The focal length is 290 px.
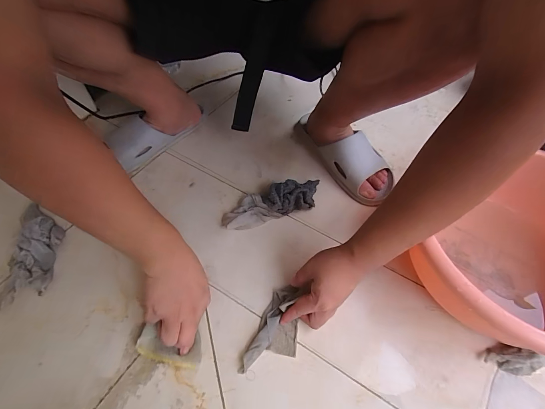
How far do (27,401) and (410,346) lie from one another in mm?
489

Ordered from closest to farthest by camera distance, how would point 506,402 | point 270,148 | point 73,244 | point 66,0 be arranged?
1. point 66,0
2. point 506,402
3. point 73,244
4. point 270,148

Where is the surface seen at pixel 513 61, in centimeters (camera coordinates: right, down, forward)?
(17.0, -10.1, 20.2)

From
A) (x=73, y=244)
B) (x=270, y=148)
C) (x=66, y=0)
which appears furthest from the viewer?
(x=270, y=148)

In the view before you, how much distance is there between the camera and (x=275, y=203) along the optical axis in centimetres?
48.4

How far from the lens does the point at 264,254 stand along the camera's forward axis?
0.472 metres

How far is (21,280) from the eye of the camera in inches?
16.63

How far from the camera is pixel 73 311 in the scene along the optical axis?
41.0cm

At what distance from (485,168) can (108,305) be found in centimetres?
48.3

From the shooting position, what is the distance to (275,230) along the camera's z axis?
0.496 metres

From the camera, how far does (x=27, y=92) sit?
0.746 feet

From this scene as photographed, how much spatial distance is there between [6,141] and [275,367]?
37.1 cm

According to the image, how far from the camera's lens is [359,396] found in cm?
35.6

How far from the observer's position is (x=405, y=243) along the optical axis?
294 millimetres

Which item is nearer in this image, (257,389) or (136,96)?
(257,389)

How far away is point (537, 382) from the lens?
36.5 cm

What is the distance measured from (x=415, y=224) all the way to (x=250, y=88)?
0.346 m

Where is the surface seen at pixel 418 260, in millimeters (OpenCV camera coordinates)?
(215, 83, 423)

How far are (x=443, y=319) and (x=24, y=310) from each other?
0.599 meters

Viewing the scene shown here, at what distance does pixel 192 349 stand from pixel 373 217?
28.9cm

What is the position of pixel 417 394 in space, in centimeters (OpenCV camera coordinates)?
(18.1, 23.8, 35.9)

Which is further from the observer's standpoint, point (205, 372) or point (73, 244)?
point (73, 244)
